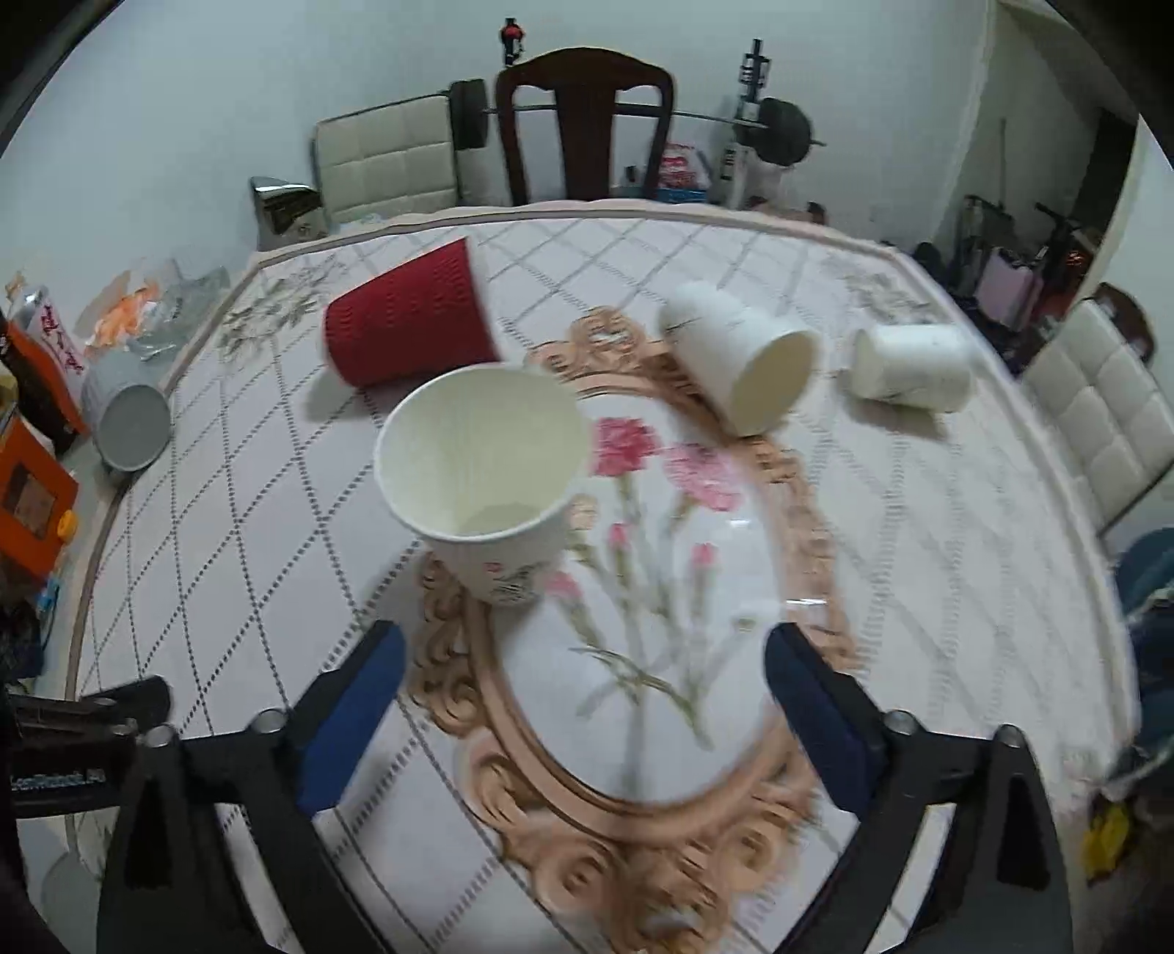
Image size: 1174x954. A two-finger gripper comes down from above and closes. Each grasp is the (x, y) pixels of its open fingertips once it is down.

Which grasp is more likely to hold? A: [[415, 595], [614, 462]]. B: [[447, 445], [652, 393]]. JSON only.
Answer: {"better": "A", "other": "finger_hits_object"}

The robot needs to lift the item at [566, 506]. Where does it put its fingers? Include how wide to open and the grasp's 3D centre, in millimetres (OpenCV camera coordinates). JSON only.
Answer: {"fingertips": [[378, 522], [606, 458]], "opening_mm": 90, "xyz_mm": [-34, -3, 165]}

